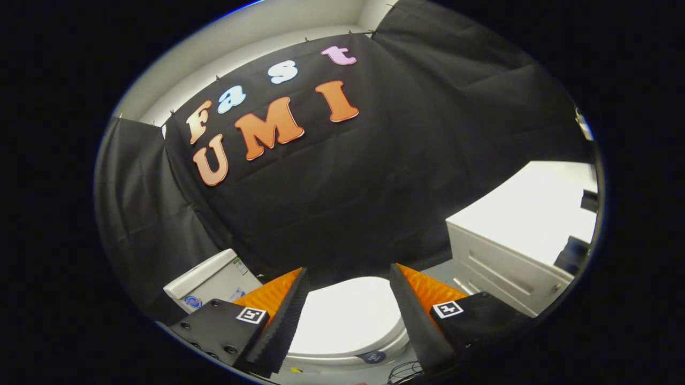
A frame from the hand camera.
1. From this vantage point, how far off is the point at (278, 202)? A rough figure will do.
It's 1010 millimeters away.
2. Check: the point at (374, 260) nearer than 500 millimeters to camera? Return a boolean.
false
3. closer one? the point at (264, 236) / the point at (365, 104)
Going with the point at (365, 104).
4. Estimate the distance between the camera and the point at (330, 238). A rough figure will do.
About 1058 millimeters.
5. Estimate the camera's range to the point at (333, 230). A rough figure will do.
1048 millimeters.
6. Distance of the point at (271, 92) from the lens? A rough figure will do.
Its depth is about 866 millimeters.
